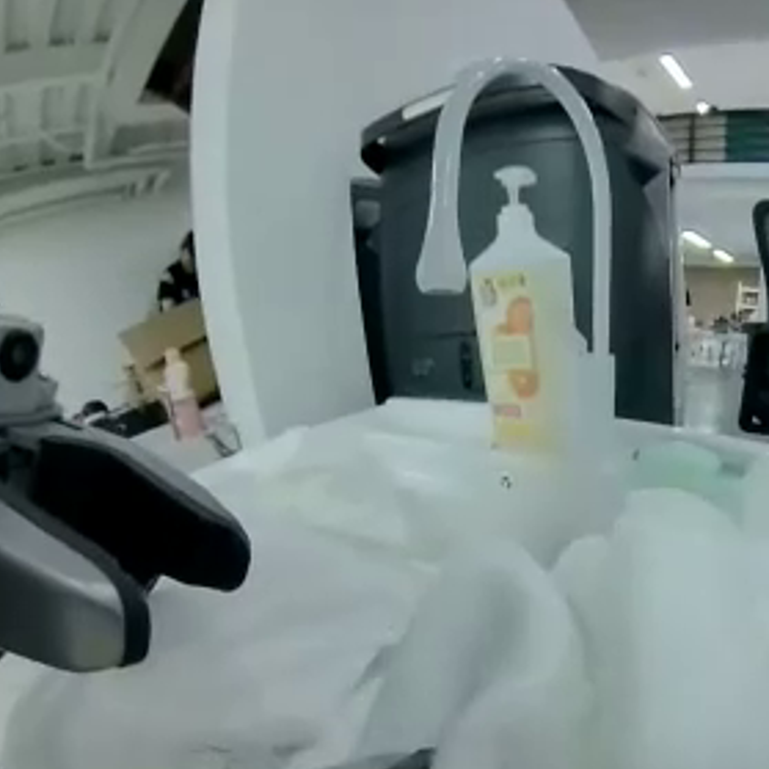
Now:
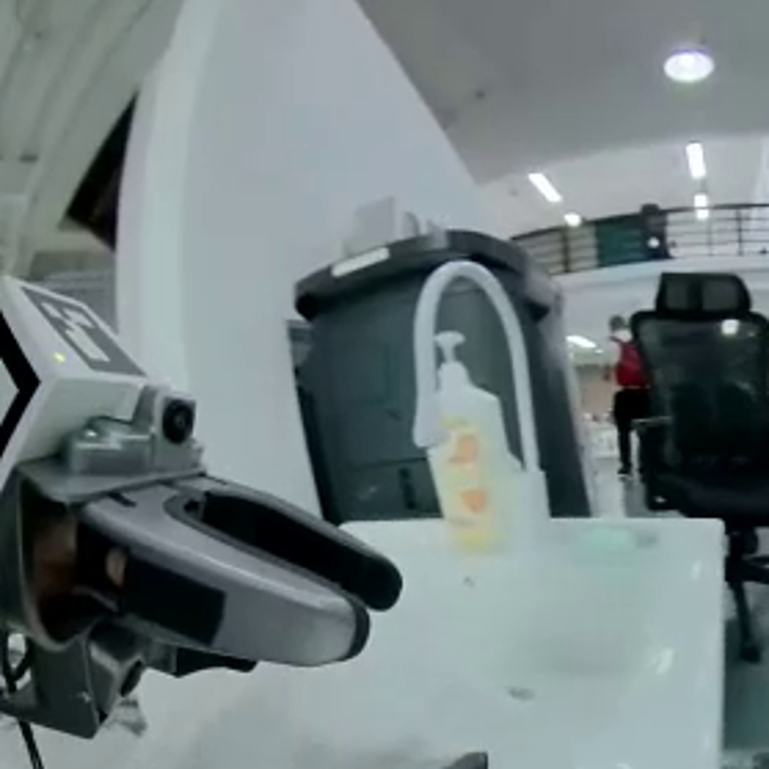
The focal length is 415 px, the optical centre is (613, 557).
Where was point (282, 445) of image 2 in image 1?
[334, 313]
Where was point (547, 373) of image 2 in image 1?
[646, 247]
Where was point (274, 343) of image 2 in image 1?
[333, 200]
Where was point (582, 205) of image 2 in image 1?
[715, 94]
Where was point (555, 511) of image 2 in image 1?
[623, 410]
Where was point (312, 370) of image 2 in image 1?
[381, 230]
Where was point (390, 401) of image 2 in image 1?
hidden
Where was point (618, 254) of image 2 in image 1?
[750, 151]
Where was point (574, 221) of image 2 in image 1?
[704, 109]
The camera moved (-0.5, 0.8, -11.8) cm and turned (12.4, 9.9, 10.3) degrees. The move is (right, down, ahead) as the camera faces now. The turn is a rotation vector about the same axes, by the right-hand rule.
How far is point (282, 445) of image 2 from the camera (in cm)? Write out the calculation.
Match in image 1: (334, 313)
Lens distortion: too large to triangulate
Estimated depth ≈ 70.5 cm
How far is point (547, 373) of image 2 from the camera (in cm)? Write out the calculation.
Match in image 1: (646, 247)
Lens distortion: too large to triangulate
Estimated depth ≈ 86.2 cm
